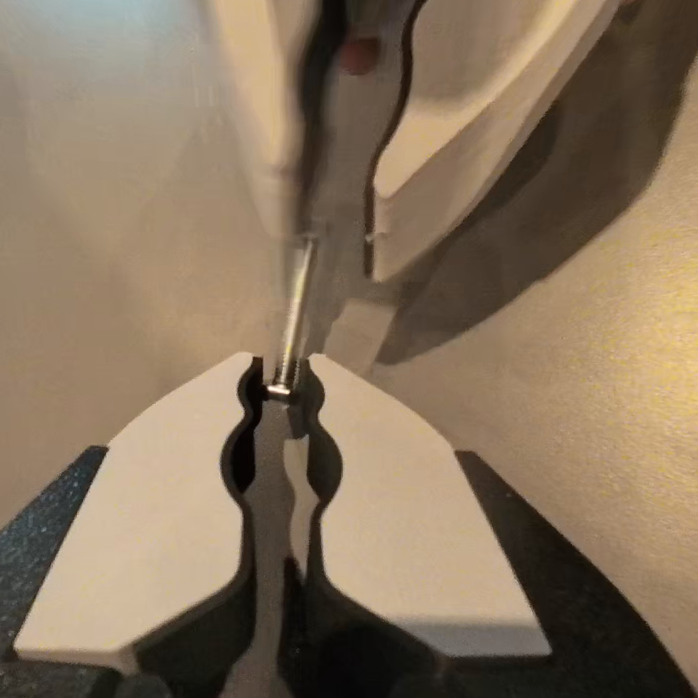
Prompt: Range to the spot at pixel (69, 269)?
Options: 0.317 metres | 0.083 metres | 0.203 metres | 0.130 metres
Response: 0.203 metres

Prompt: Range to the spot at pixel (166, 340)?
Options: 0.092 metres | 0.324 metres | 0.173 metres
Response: 0.173 metres

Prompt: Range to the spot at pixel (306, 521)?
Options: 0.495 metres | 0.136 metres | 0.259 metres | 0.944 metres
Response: 0.136 metres

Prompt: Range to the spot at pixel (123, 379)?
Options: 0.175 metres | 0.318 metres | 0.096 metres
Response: 0.175 metres

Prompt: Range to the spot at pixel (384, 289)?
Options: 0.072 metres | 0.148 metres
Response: 0.148 metres

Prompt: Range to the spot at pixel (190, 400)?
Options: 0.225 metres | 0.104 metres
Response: 0.104 metres

